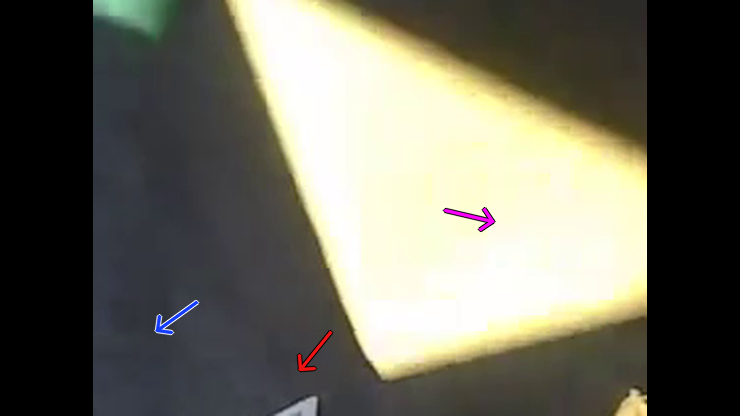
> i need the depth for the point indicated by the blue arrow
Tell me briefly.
0.15 metres from the camera.
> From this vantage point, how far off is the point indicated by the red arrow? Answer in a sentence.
It's about 0.16 metres away.
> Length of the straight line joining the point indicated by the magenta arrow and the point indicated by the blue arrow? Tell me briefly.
About 0.06 metres, straight-line.
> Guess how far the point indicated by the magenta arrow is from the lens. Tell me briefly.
About 0.15 metres.
